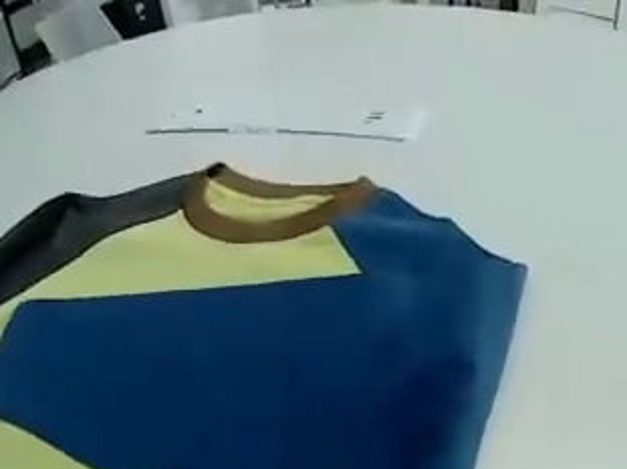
> camera to the blue sleeve located at x=295, y=379 distance pls
A rough figure will do. Reply in plain English.
The distance between the lens and the blue sleeve located at x=295, y=379 is 18 centimetres.
> camera to the point at x=158, y=335 distance pls
A rough figure will do. Reply in plain English.
The distance between the lens and the point at x=158, y=335 is 21 centimetres.
> camera to the point at x=416, y=407 distance pls
A rough figure will do. Reply in plain English.
The distance between the lens and the point at x=416, y=407 is 15 centimetres.
> camera to the point at x=561, y=377 distance pls
A rough figure will do. Reply in plain English.
The distance between the lens and the point at x=561, y=377 is 16 centimetres.
